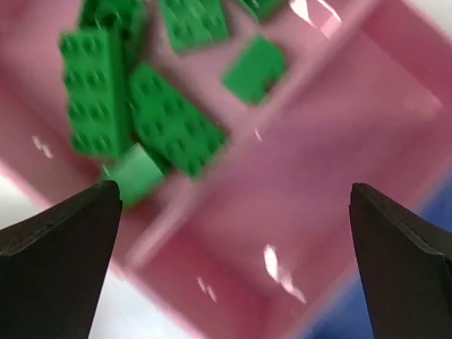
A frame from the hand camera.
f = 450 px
Q1. What is the projected distance from the fingertips to the larger pink bin near <244, 252> along the approach direction?
A1. 3.3 cm

